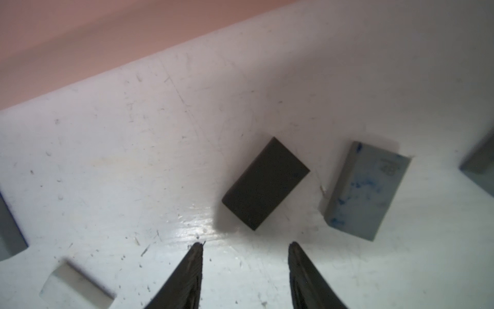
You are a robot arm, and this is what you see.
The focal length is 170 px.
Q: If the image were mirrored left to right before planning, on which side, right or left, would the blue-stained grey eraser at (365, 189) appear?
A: left
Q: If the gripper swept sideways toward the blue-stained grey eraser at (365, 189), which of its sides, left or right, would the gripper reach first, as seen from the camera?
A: left
